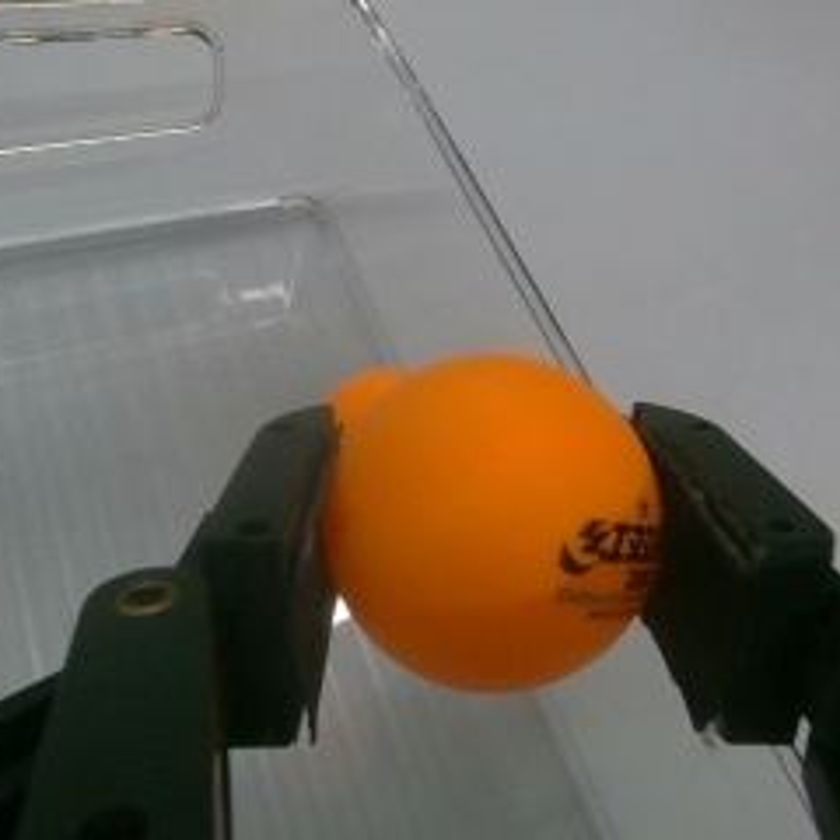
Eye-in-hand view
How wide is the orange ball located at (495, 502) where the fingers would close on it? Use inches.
1.4 inches
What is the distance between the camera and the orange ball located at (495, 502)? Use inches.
2.7 inches
